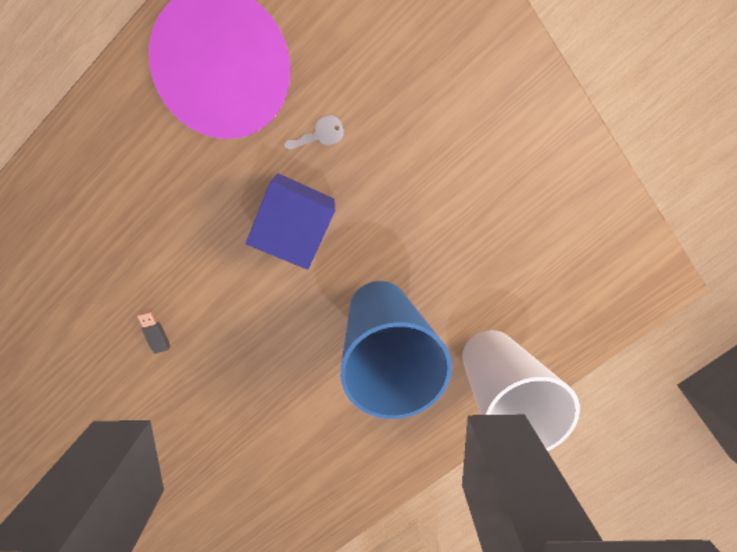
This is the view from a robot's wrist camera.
Prompt: How far is the cup at pixel (392, 355) away from the cube at pixel (292, 221) (centimeters)?
Response: ~14.5 centimeters

Prompt: Depth to the key at pixel (321, 133), please. (Unit: centimeters)
Response: ~33.5 centimeters

Prompt: In terms of distance from the camera, by what margin does the plug at pixel (154, 333) exceed the coaster at pixel (219, 61) (centimeters)?
Response: ~6.5 centimeters

Prompt: Looking at this photo, is the cube at pixel (292, 221) farther from the camera than the cup at pixel (392, 355)? (Y/N)
Response: N

Prompt: Range to the spot at (364, 61) (centimeters)?
Response: ~32.3 centimeters

Prompt: Could you figure out which of the spot at (336, 70) and the spot at (168, 473) is farther away?
Response: the spot at (168, 473)

Prompt: Verify: the spot at (285, 314) has smaller depth from the camera than the spot at (186, 60). (Y/N)
Response: N

Prompt: Report the depth value at the spot at (118, 212). (Unit: centimeters)
Response: ~34.4 centimeters

